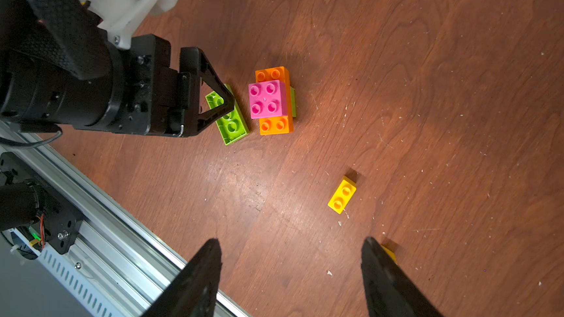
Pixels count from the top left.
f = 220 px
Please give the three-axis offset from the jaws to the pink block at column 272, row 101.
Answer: Estimate: 2.0 centimeters to the left, 1.6 centimeters up and 13.1 centimeters forward.
